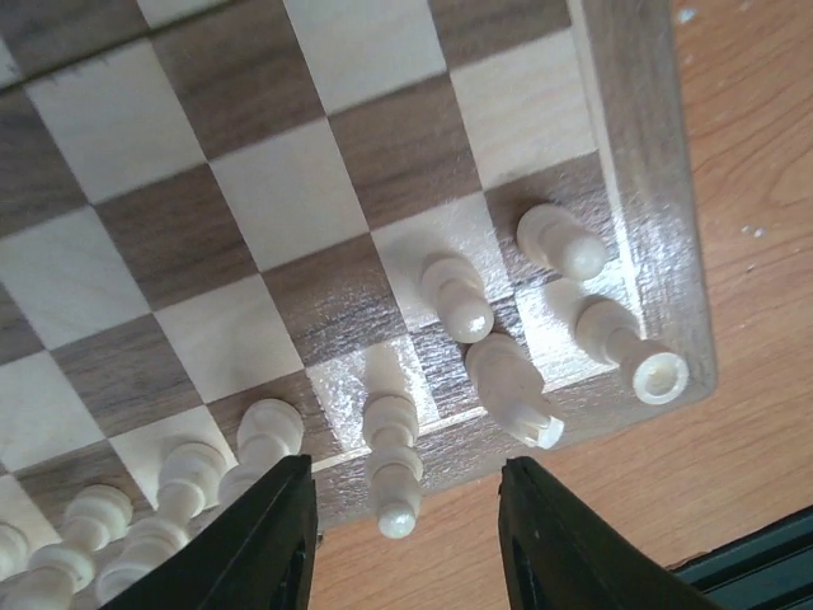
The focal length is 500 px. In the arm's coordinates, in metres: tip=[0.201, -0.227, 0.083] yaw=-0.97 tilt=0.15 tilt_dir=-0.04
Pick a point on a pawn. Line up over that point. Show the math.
Pawn: pixel (551, 238)
Spot straight below the gripper: (393, 376)
Error right in the image ≈ 0.036 m
Error up in the image ≈ 0.042 m
Image right, in the arm's axes = (cos(yaw), sin(yaw)) = (cos(-0.97), sin(-0.97)) = (0.565, -0.825)
Image up, in the arm's axes = (-sin(yaw), cos(yaw)) = (0.825, 0.565)
Move = error right × image right + error up × image up = 0.036 × (0.565, -0.825) + 0.042 × (0.825, 0.565) = (0.055, -0.006) m
Target = tip + move = (0.201, -0.227) + (0.055, -0.006) = (0.256, -0.233) m
Distance to move = √(0.055² + (-0.006)²) = 0.055 m
Lined up to begin with (within 0.02 m)? 0.055 ≥ 0.02, so no
